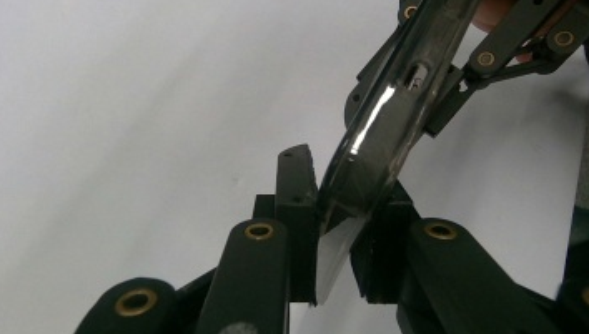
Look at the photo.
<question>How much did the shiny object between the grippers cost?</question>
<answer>Can't tell from the photo.</answer>
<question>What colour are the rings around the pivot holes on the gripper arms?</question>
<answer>The rings are a brassy gold colour.</answer>
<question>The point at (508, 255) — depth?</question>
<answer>10.6 in</answer>
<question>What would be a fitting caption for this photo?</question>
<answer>Robotic grippers hold a shiny, see-through object above a pale surface.</answer>
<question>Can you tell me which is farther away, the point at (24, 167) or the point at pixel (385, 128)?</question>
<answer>the point at (24, 167)</answer>
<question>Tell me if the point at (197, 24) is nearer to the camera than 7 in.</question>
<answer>nope</answer>
